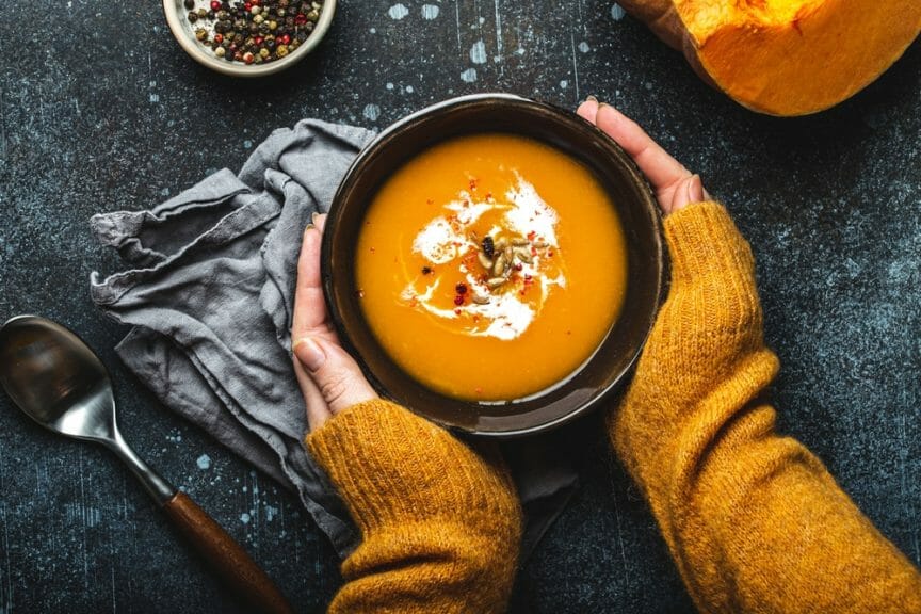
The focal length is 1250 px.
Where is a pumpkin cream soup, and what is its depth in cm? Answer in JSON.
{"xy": [490, 267], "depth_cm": 59.6}
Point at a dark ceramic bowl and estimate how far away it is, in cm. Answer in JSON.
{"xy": [565, 142], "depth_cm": 60.3}
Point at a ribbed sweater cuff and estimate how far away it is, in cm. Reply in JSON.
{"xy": [404, 468], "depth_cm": 60.8}
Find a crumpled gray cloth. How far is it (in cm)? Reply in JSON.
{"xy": [244, 316], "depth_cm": 65.7}
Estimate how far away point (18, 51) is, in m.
0.68
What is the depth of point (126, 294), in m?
0.65
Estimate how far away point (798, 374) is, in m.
0.68
